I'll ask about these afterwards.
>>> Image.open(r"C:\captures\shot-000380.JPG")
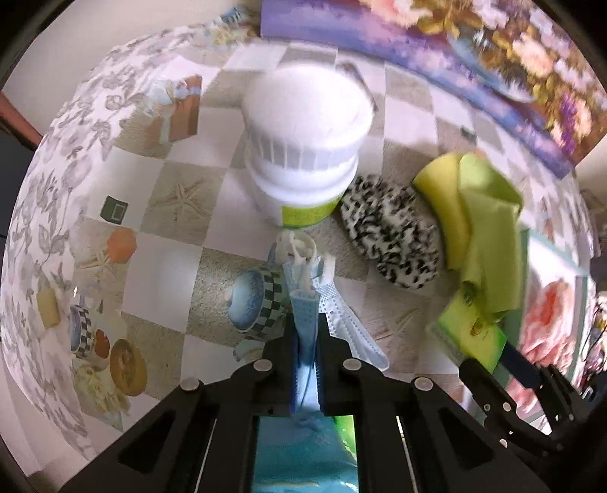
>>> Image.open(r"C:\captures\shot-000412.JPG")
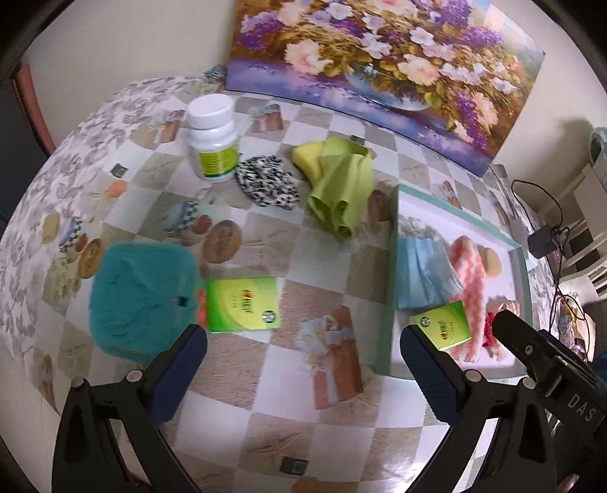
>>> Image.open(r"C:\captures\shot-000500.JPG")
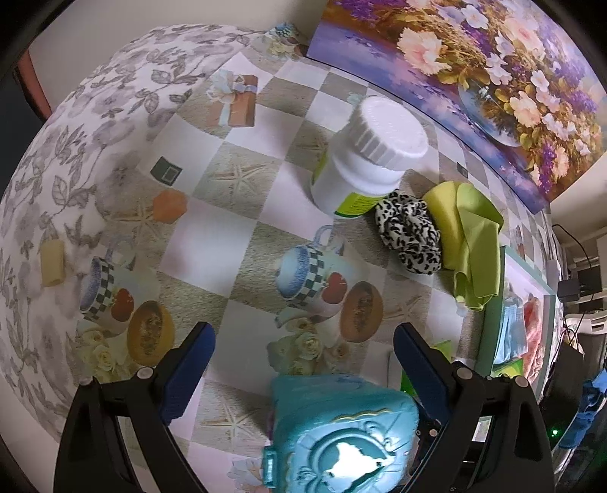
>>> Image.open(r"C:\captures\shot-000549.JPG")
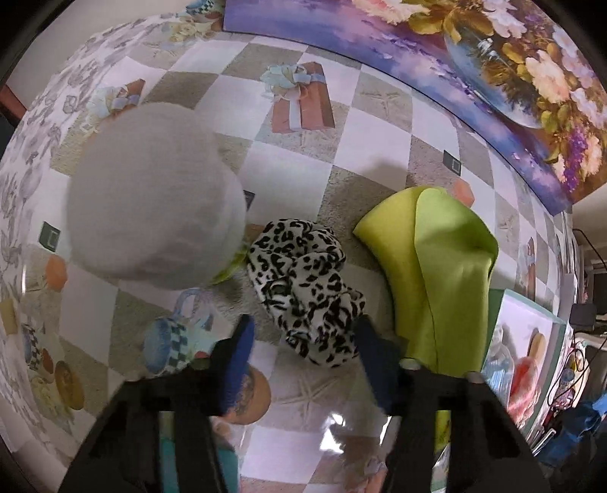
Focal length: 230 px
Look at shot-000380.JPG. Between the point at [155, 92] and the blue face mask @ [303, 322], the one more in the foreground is the blue face mask @ [303, 322].
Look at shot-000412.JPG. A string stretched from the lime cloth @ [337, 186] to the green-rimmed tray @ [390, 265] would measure 4.1 inches.
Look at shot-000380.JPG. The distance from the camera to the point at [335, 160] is 3.1 inches.
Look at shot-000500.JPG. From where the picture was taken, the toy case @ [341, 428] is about 3.4 inches away.
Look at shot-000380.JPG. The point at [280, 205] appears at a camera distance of 4.6 inches.
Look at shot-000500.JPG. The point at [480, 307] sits 7.1 inches from the camera.
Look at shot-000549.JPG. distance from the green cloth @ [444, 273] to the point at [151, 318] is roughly 7.5 inches
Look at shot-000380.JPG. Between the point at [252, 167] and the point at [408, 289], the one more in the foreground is the point at [252, 167].
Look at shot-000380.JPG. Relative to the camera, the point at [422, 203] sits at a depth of 7.0 inches.
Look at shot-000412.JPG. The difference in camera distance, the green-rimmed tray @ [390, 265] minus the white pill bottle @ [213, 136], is 1.7 inches.
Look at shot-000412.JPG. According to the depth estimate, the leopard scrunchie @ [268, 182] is 9.4 inches from the camera.
